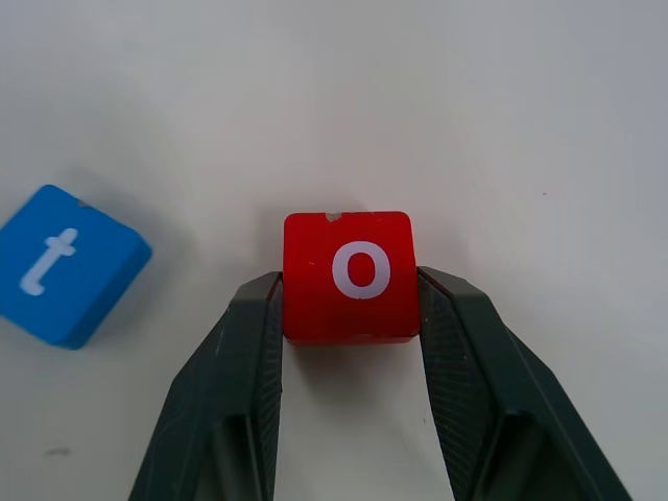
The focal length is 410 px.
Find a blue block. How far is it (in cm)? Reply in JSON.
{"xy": [70, 260], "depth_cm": 9.5}
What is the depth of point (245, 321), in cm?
7.2
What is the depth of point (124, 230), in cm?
9.9
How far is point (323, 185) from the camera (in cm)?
12.2
